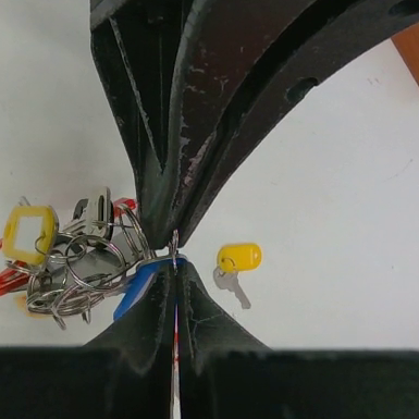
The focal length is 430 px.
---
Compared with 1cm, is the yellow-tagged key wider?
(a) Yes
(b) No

a

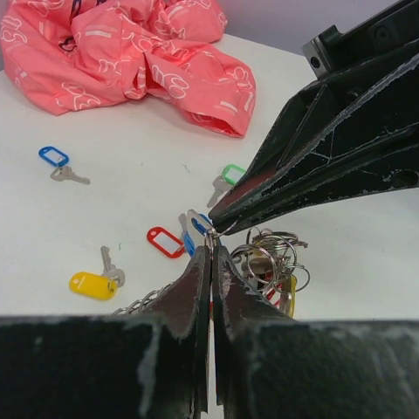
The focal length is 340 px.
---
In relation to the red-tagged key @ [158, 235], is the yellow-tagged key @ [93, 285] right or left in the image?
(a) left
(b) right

a

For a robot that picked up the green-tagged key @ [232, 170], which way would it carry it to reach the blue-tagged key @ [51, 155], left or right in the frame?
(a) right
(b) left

b

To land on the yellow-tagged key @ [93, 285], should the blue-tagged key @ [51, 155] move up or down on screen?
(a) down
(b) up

a

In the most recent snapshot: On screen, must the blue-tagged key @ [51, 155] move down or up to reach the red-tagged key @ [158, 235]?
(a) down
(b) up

a

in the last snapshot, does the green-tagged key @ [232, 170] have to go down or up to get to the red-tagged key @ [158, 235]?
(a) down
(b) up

a

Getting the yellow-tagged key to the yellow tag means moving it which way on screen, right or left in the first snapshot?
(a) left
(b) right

a

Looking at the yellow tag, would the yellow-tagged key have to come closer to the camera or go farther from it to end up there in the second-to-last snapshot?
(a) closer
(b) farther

a

